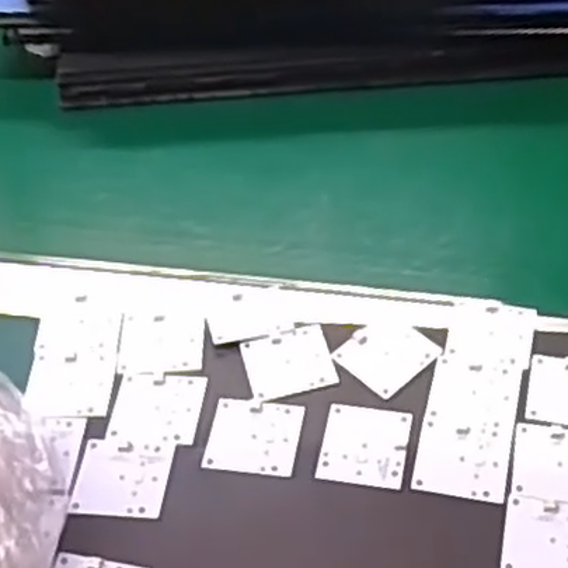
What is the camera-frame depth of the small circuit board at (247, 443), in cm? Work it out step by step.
Edge pixels: (209, 431), (298, 444)
Actual size across the view ≈ 4.9 cm
Size in pixels = √((298 - 209)² + (444 - 431)²) = 90 px
Focal length ≈ 950 px
Depth = focal length × actual size / size in pixels = 950 × 4.9 / 90 = 51.7 cm
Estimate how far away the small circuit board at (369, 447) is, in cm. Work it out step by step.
Edge pixels: (322, 440), (407, 454)
Actual size across the view ≈ 4.6 cm
Size in pixels = √((407 - 322)² + (454 - 440)²) = 86 px
Depth = focal length × actual size / size in pixels = 950 × 4.6 / 86 = 50.8 cm
